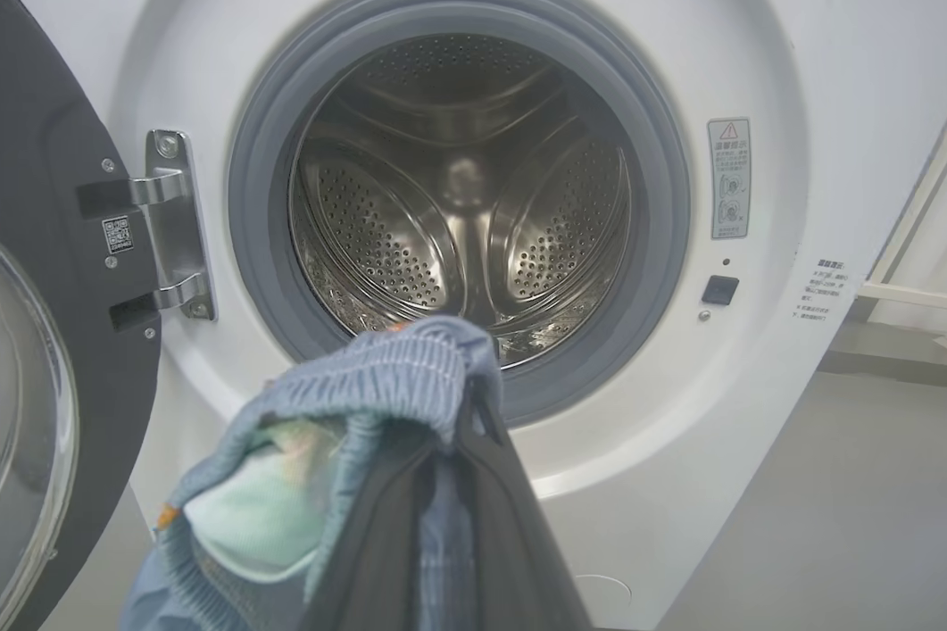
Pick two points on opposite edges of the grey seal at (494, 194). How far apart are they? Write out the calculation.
Physical size: about 30.3 cm
Edges: (240, 117), (685, 252)
Size in the image = sqrt((685 - 240)^2 + (252 - 117)^2) = 465 px
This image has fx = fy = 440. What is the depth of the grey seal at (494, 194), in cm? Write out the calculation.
Distance from the camera = focal length * physical size / size in the image = 440 * 30.3 / 465 = 28.7 cm
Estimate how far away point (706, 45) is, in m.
0.24
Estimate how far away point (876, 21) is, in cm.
22.3
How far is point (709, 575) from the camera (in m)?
0.58
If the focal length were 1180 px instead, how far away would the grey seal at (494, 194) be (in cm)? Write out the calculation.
Distance from the camera = focal length * physical size / size in the image = 1180 * 30.3 / 465 = 76.9 cm
